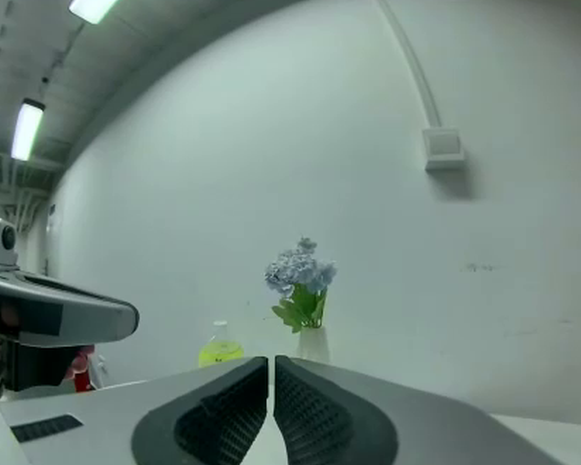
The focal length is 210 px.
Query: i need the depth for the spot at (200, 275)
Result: 683 millimeters
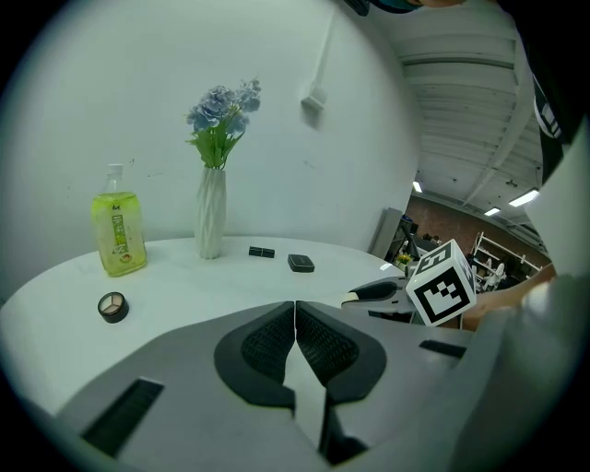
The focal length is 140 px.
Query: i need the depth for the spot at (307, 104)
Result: 423 millimeters
